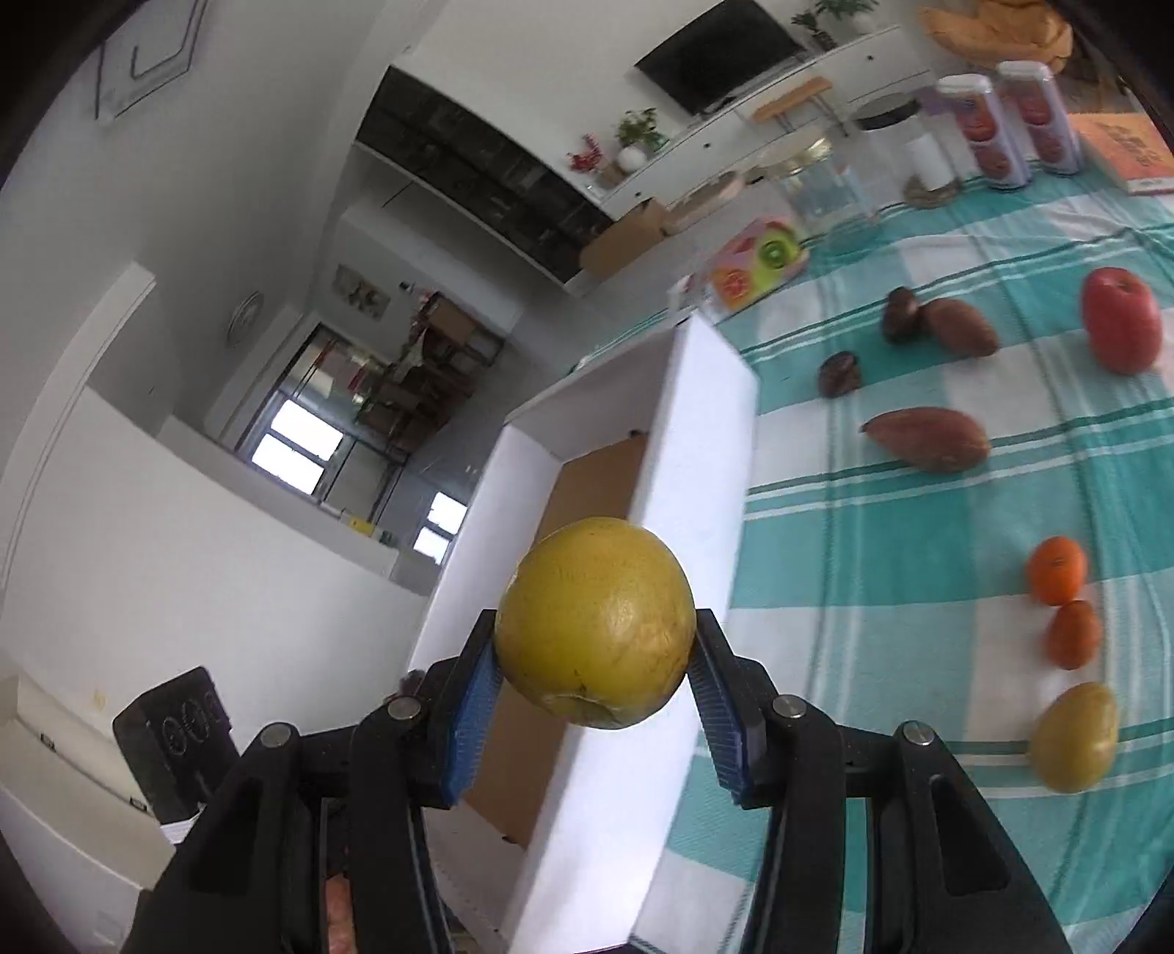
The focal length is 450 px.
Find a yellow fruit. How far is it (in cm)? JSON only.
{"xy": [596, 617], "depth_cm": 8.7}
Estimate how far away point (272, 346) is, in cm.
397.2
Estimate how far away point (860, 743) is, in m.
0.065
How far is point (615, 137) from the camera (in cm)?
219.6
